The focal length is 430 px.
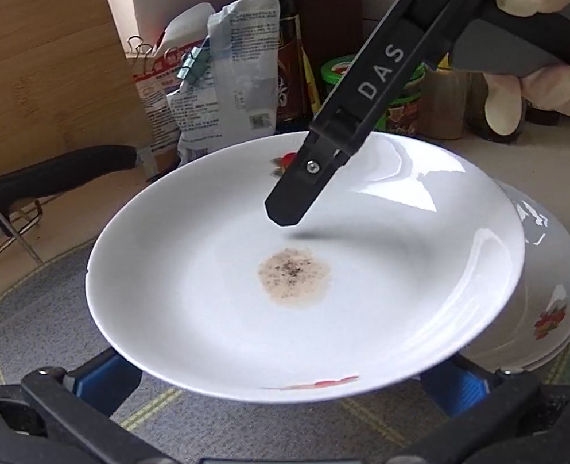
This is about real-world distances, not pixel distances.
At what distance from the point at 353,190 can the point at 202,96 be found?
214mm

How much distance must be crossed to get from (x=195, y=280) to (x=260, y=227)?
0.137 feet

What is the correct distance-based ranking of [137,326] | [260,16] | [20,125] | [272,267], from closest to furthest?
[137,326] → [272,267] → [20,125] → [260,16]

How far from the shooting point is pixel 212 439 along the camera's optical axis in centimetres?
18.6

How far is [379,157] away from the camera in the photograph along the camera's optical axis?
210mm

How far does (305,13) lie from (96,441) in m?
0.436

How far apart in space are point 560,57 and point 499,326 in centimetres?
14.1

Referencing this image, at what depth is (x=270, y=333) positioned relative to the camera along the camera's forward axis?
15.4 centimetres

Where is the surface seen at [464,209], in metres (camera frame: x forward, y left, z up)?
(0.167, -0.075, 0.010)

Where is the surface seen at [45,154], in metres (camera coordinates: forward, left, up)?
(0.290, 0.185, 0.060)

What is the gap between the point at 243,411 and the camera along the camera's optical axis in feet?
0.651

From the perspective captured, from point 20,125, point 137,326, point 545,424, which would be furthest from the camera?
point 20,125

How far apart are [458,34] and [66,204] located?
0.368 metres

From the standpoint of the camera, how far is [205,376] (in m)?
0.120

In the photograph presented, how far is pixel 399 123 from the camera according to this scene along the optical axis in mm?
379

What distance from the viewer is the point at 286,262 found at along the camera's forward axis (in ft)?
0.598

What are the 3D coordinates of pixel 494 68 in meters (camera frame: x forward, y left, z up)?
(0.163, -0.093, 0.073)

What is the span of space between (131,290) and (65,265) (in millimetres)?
181

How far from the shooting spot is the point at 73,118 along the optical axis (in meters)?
0.302

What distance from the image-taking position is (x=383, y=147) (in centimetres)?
21.0

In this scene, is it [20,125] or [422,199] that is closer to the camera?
[422,199]

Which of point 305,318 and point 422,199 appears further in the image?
point 422,199

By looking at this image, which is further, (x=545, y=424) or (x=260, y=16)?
(x=260, y=16)
